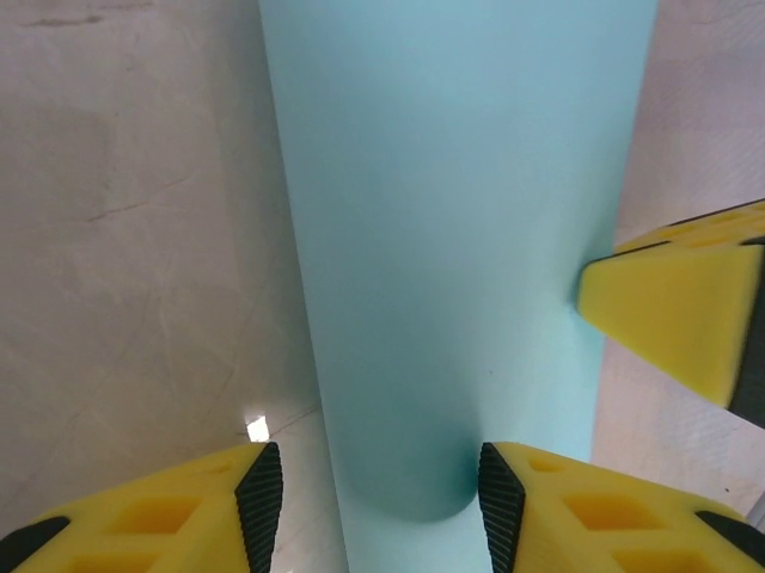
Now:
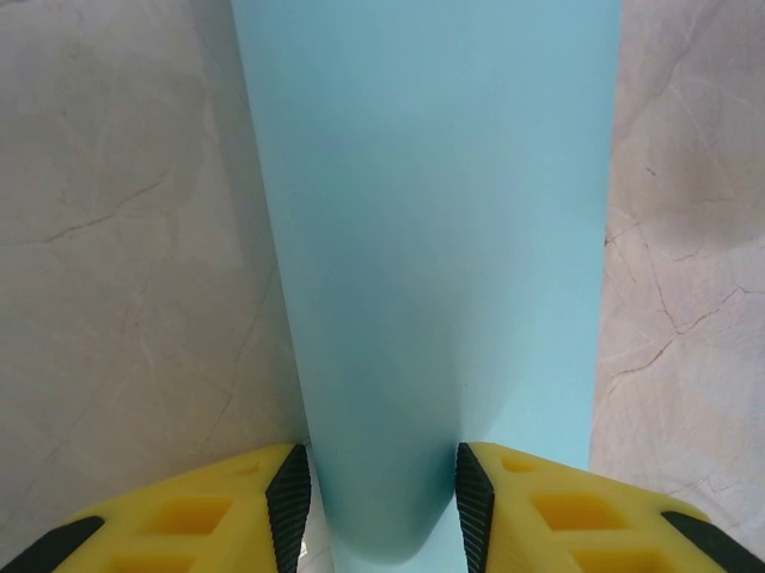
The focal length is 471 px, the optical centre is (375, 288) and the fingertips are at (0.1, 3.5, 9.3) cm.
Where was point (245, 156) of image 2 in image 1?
[256, 160]
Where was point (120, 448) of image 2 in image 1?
[133, 415]
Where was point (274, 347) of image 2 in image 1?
[270, 329]
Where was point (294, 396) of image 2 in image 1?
[286, 375]
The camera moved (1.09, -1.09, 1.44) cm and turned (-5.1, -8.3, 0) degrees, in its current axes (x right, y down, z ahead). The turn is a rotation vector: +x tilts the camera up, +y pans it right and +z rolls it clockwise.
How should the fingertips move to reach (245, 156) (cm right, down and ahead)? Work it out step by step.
Same point in image 1: (256, 160)
Lens distortion: small
Without the rotation = (256, 160) rotated by (5.1, 8.3, 0) degrees = (324, 118)
Parallax in x = 324 − 245 = 79 px
Pixels from centre = 324 − 375 = -51 px
Depth = (focal length × move right − pixels from centre × move ahead) / parallax = (471 × 1.09 − (-51) × 1.44) / 79 = (513.39 − (-73.44)) / 79 = 586.83 / 79 = 7.4 cm
Right of the camera = (x − centre x) × depth / focal length = (245 − 375) × 7.4 / 471 = -2.0 cm
Down from the camera = (y − centre y) × depth / focal length = (156 − 288) × 7.4 / 471 = -2.1 cm
Offset = (right, down, depth) − fingertips = (-2.0, -2.1, 7.4) − (0.1, 3.5, 9.3) = (-2.1, -5.6, -1.9) cm
Between the fingers? no
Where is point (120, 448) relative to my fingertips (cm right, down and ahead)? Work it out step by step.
Same point in image 1: (133, 415)
Lens distortion: small
Without the rotation = (133, 415) rotated by (5.1, 8.3, 0) degrees = (217, 365)
Parallax in x = 217 − 120 = 97 px
Pixels from centre = 217 − 375 = -158 px
Depth = (focal length × move right − pixels from centre × move ahead) / parallax = (471 × 1.09 − (-158) × 1.44) / 97 = (513.39 − (-227.52)) / 97 = 740.91 / 97 = 7.6 cm
Right of the camera = (x − centre x) × depth / focal length = (120 − 375) × 7.6 / 471 = -4.1 cm
Down from the camera = (y − centre y) × depth / focal length = (448 − 288) × 7.6 / 471 = 2.6 cm
Offset = (right, down, depth) − fingertips = (-4.1, 2.6, 7.6) − (0.1, 3.5, 9.3) = (-4.2, -0.9, -1.7) cm
Between the fingers? maybe
